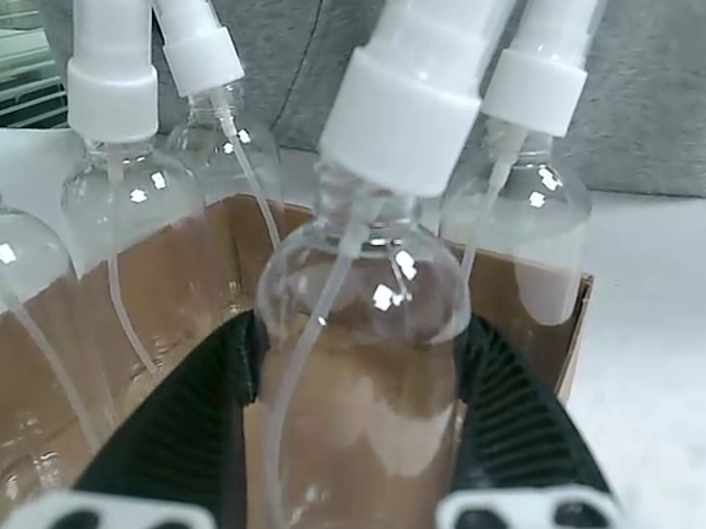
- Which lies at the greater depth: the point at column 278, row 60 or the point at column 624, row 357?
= point at column 278, row 60
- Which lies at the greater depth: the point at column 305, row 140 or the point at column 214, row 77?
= point at column 305, row 140
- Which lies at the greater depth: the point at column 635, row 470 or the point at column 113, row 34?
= point at column 635, row 470
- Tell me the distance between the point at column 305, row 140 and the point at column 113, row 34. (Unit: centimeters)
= 24.8
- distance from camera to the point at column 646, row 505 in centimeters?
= 18.4
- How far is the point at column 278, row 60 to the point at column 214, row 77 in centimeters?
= 13.7
